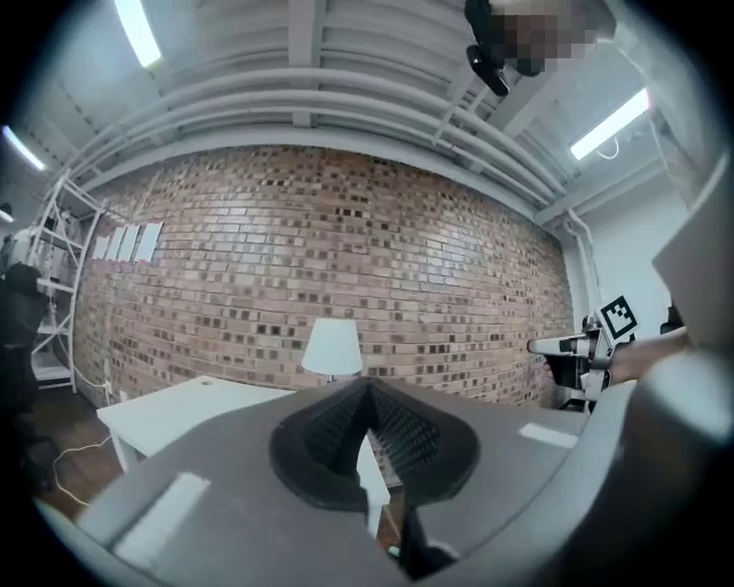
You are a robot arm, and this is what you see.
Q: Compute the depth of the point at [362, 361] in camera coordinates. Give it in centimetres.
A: Maybe 86.8 centimetres.
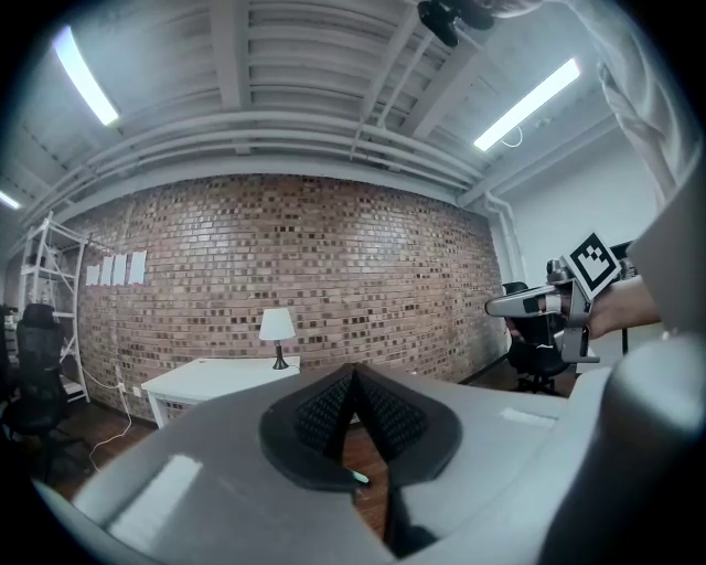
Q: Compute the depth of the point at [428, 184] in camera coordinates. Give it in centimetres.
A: Maybe 196.7 centimetres.
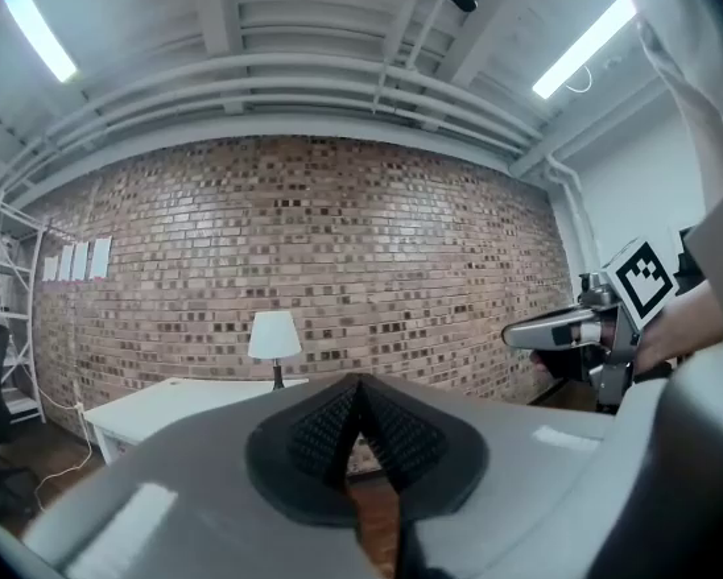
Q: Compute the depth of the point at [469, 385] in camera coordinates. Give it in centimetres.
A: Maybe 125.2 centimetres.
